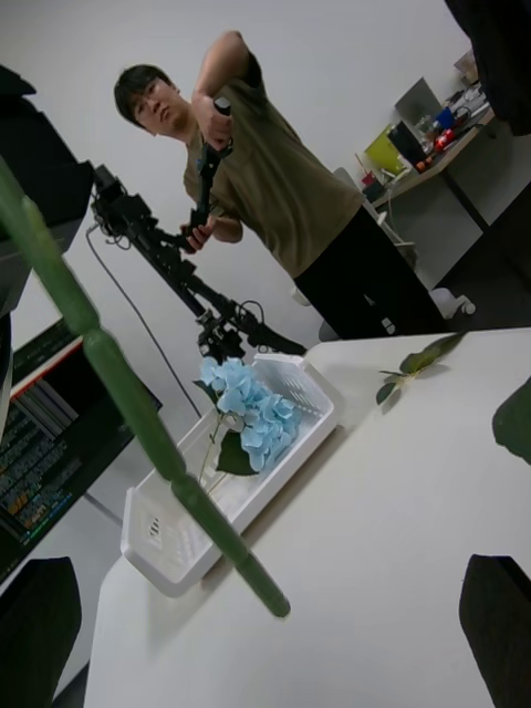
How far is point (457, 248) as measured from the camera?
2682 millimetres

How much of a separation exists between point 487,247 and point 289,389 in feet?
7.869

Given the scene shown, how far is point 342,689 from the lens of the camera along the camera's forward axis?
33.3cm

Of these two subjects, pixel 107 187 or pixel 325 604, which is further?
pixel 107 187

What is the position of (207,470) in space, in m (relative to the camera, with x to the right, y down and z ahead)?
(-0.102, 0.223, 0.840)

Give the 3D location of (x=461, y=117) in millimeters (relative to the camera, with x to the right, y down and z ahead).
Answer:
(988, -1165, 2107)

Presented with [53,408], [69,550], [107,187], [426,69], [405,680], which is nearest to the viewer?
[405,680]

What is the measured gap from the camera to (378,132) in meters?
2.527

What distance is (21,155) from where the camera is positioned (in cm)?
13.6

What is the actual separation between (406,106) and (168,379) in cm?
203.1

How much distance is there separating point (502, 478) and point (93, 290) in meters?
2.095

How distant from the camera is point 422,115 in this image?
244.3 cm

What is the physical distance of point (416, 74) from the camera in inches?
100.52

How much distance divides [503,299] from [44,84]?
2.436m

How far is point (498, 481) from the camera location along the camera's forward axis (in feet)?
1.217

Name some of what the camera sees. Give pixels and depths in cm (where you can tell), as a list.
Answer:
- blue flower (252, 415): 70.9 cm
- stem (133, 409)

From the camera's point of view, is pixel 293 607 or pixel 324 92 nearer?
pixel 293 607

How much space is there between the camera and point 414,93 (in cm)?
243.0
